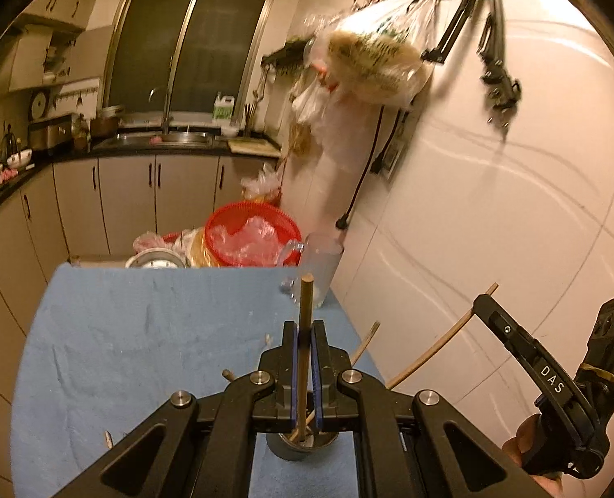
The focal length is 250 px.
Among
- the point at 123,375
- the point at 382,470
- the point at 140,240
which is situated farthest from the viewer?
the point at 140,240

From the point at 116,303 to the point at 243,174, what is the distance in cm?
111.8

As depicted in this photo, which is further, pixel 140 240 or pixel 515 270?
pixel 140 240

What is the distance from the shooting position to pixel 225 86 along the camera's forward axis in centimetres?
154.3

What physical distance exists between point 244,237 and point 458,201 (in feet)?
1.957

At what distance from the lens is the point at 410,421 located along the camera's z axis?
0.059 meters

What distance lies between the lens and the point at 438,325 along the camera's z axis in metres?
0.441

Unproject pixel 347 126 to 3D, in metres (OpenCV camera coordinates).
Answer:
(0.108, -0.322, 0.603)

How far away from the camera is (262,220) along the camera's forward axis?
88.1cm

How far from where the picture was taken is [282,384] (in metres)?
0.075

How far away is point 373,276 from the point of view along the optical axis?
643 millimetres

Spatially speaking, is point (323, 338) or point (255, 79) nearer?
point (323, 338)

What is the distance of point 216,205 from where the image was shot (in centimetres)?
142.3

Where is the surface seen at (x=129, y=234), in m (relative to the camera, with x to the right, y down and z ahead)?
(-1.117, -0.106, 1.300)

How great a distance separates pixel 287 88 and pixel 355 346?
140.5 cm

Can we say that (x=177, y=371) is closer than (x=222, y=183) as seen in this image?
Yes

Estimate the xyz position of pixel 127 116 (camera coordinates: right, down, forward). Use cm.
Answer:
(-133.5, -102.9, 134.1)

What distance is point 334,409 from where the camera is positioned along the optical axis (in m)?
0.064

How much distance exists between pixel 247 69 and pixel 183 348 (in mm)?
1895

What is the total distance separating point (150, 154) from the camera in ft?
3.607

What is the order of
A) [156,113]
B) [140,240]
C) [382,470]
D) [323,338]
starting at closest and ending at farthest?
[382,470]
[323,338]
[140,240]
[156,113]

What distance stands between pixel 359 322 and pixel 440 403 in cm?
65.8

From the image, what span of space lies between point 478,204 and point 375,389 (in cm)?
43.0
